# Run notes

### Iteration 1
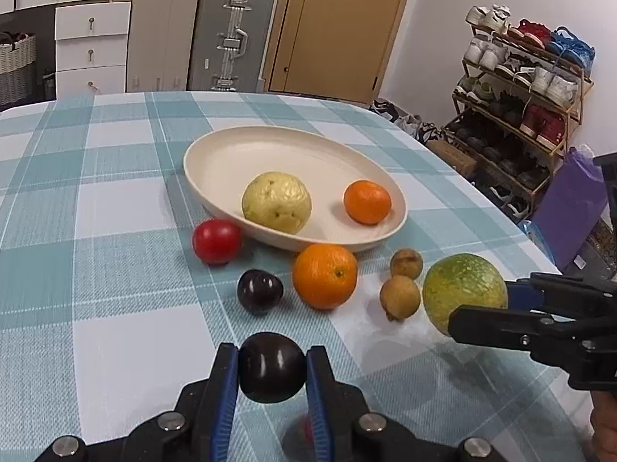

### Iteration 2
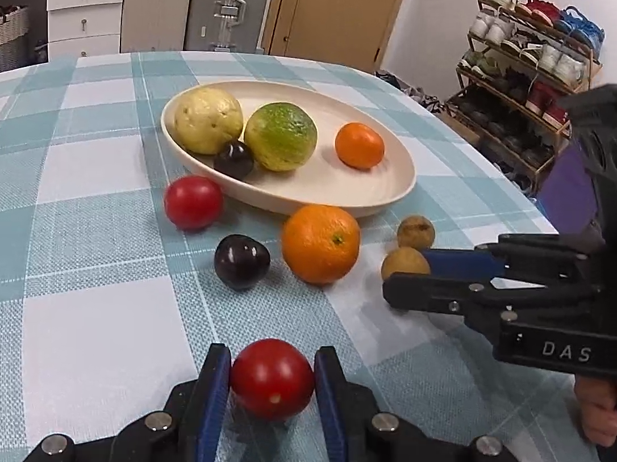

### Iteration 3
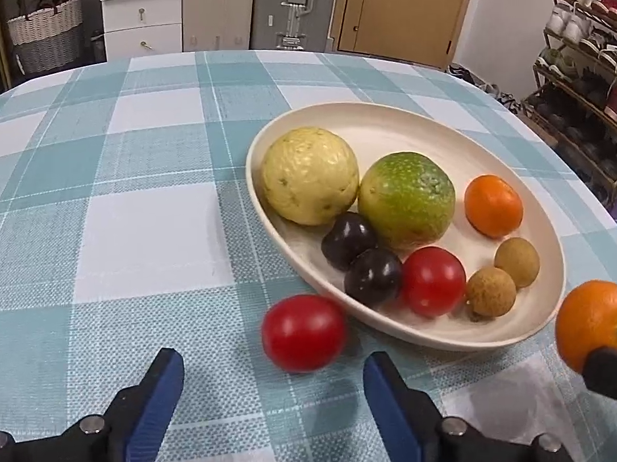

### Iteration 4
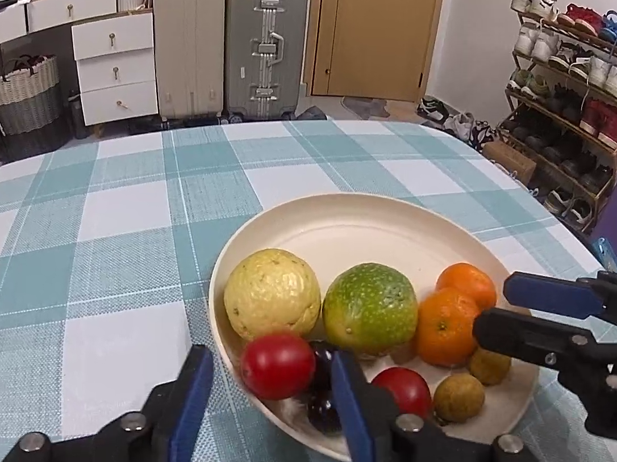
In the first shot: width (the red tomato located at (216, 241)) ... 3.2 centimeters.
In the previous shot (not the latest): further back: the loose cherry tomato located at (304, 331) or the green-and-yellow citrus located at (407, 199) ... The green-and-yellow citrus.
